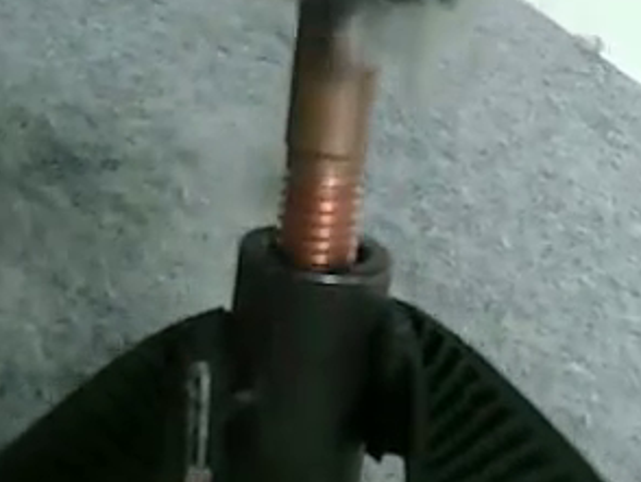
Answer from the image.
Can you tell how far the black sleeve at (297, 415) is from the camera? The depth is 11.8 cm.
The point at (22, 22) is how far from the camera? I'd estimate 31.1 cm.
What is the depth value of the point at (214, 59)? Its depth is about 33.7 cm.
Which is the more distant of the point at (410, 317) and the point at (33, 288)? That's the point at (33, 288).
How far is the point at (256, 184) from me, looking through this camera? 29.4 cm or so.
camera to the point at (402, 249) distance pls Approximately 29.6 cm.
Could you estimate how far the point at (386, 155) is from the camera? I'd say 33.1 cm.
